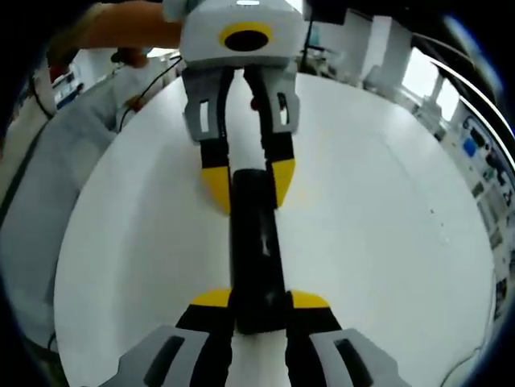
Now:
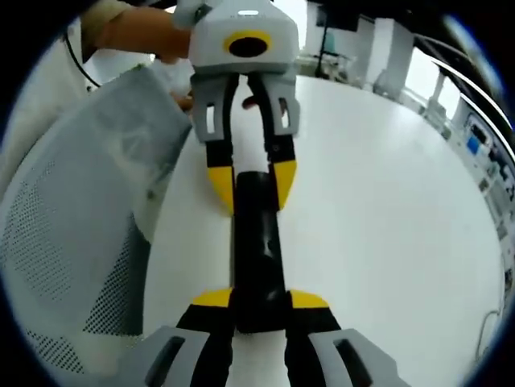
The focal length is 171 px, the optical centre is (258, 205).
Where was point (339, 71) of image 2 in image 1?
[327, 66]
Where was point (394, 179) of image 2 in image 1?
hidden
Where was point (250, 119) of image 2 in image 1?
[151, 129]
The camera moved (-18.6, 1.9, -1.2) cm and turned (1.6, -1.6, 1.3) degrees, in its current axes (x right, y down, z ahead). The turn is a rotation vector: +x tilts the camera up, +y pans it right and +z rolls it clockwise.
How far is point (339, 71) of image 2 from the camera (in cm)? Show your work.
In image 1: (327, 66)
Lens distortion: too large to triangulate
Depth by eye ≈ 147.2 cm
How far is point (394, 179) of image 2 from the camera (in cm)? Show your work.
In image 1: hidden, so can't triangulate
Depth by eye ≈ 20.4 cm
